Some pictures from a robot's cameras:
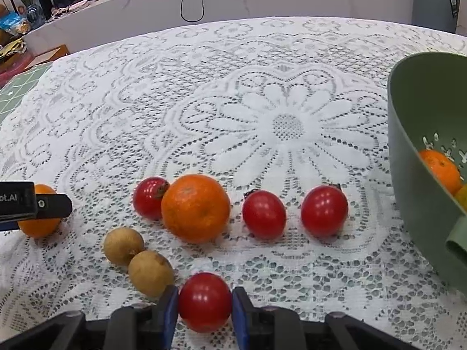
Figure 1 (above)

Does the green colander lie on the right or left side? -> right
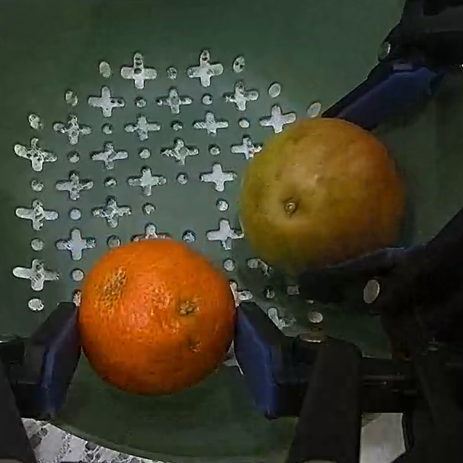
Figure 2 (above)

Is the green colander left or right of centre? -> left
